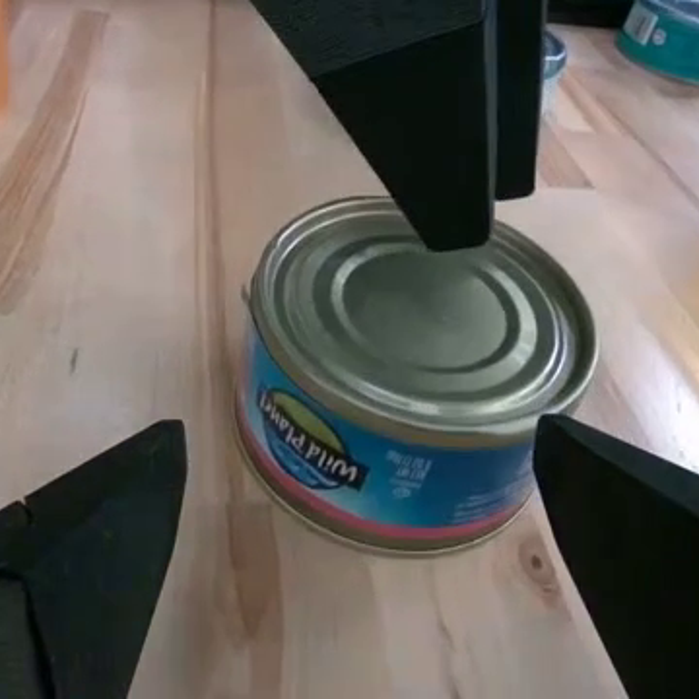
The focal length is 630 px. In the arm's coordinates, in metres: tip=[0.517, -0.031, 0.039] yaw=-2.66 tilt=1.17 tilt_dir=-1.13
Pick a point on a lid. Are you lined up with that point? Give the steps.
Lid: pixel (445, 309)
Spot straight below the gripper: (345, 577)
Offset right in the image ≈ 0.018 m
Offset up in the image ≈ 0.041 m
Image right, in the arm's axes = (cos(yaw), sin(yaw)) = (cos(-2.66), sin(-2.66)) = (-0.886, -0.463)
Image up, in the arm's axes = (-sin(yaw), cos(yaw)) = (0.463, -0.886)
Move = offset right × image right + offset up × image up = 0.018 × (-0.886, -0.463) + 0.041 × (0.463, -0.886) = (0.003, -0.045) m
New position = tip + move = (0.517, -0.031) + (0.003, -0.045) = (0.520, -0.076) m
Distance to move = √(0.003² + (-0.045)²) = 0.045 m
Lined up (within 0.02 m)? 0.045 ≥ 0.02, so no
